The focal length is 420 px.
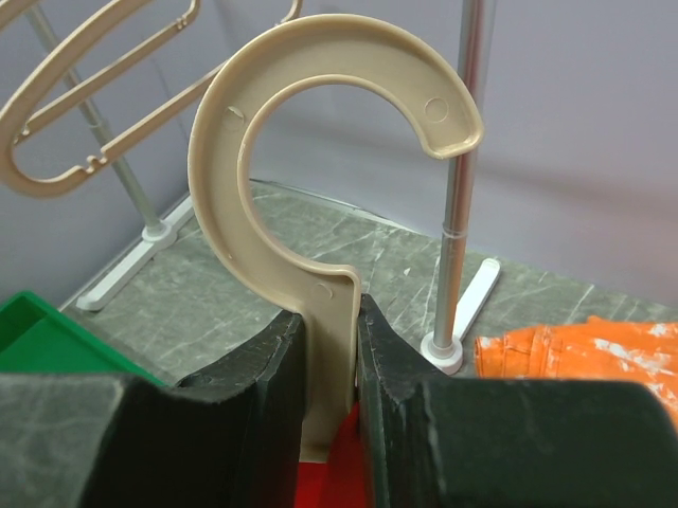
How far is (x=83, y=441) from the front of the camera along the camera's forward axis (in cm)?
3.1

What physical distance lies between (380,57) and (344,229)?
0.668 metres

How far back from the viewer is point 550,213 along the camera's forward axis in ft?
1.993

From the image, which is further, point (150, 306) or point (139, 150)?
point (139, 150)

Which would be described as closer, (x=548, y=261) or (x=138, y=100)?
(x=548, y=261)

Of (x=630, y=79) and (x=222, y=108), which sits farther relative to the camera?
(x=630, y=79)

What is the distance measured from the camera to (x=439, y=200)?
27.66 inches

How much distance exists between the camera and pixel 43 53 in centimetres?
59.5

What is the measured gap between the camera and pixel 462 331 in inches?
23.22

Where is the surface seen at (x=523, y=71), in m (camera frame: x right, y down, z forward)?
(0.214, -0.218, 0.498)

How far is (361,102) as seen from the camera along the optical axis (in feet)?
2.153

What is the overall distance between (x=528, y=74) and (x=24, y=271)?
0.806 metres

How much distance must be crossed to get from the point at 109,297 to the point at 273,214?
1.067ft

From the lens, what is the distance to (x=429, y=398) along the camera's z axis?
3.3 cm

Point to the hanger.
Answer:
(220, 159)

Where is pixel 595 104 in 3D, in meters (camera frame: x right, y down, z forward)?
(0.291, -0.173, 0.482)

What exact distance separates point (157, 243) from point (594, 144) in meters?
0.720

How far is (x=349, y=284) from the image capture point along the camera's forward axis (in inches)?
4.64
